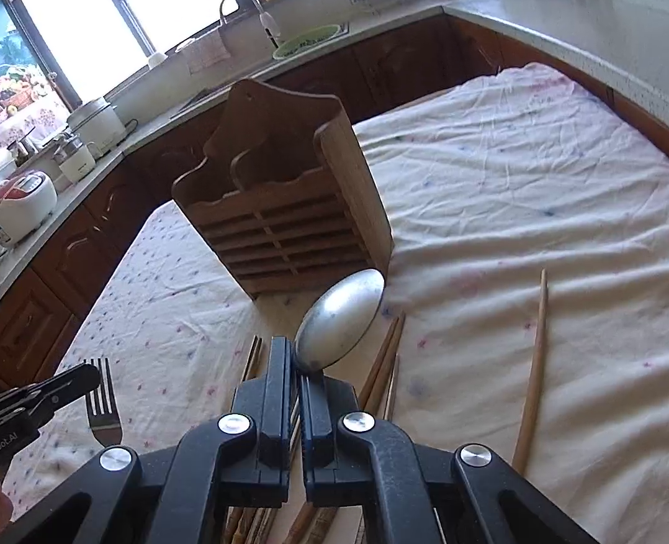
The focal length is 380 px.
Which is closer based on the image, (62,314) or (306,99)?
(306,99)

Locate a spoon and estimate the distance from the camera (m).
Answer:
(343,320), 0.106 m

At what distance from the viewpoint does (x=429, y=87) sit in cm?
121.7

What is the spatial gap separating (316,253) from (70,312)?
1149 millimetres

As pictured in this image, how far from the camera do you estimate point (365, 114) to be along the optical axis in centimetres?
130.7

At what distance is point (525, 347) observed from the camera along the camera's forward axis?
0.221 metres

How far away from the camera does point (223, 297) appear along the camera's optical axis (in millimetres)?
393

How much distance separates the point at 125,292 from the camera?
50.0cm

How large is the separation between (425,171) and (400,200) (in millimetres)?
54

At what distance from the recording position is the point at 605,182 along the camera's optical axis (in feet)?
0.915

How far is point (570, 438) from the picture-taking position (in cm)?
16.6

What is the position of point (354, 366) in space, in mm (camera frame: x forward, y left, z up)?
(268, -15, -68)

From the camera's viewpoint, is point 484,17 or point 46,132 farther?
point 46,132

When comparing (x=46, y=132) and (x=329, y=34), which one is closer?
(x=329, y=34)

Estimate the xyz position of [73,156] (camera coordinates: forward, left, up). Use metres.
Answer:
(1.369, 1.163, 0.514)

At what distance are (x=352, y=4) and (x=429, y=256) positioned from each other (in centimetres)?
152.8

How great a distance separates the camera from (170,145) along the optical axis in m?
1.402

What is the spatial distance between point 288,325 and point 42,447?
1.092 feet

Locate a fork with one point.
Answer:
[104, 403]
